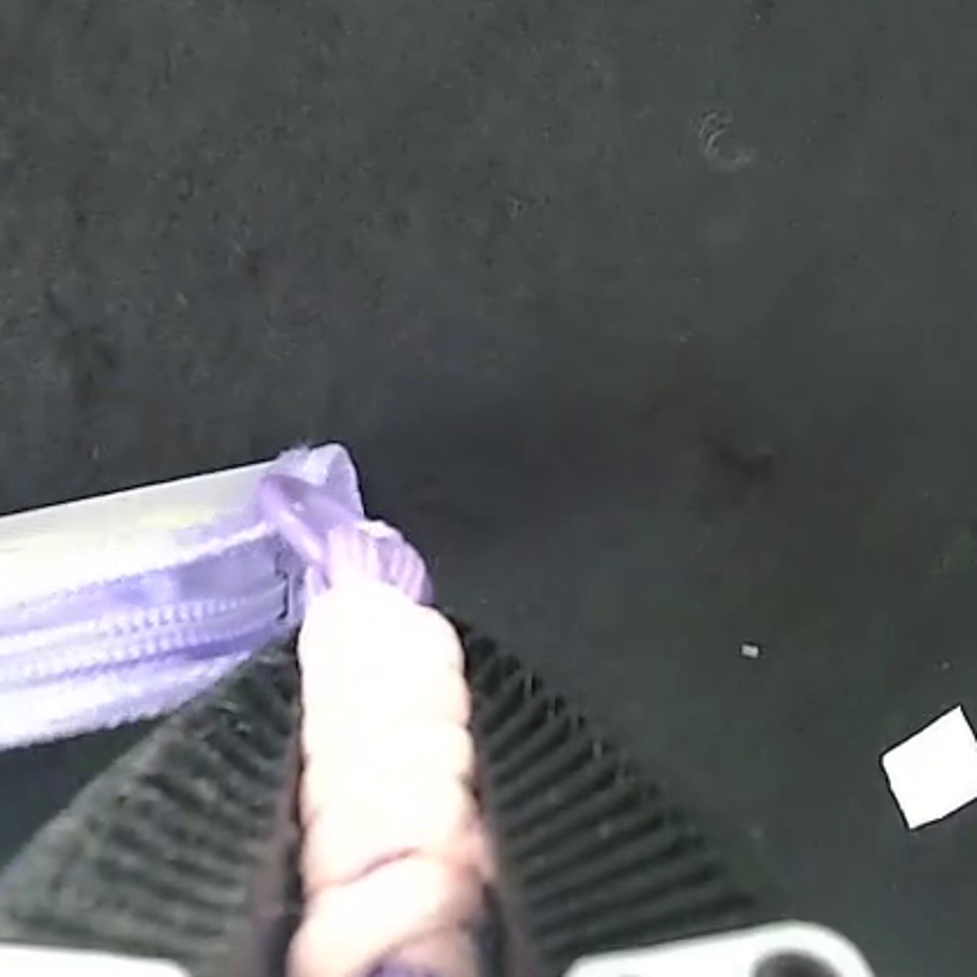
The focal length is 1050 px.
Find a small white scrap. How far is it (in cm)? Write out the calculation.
Location: (940, 768)
Edges: (916, 735), (959, 810)
Apparent span = √((959 - 916)² + (810 - 735)²) = 86 px
True span ≈ 2.2 cm
Depth = focal length · true span / apparent span = 1050 · 2.2 / 86 = 26.9 cm
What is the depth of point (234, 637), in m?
0.162
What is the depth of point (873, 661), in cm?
25.9
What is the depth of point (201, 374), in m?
0.235
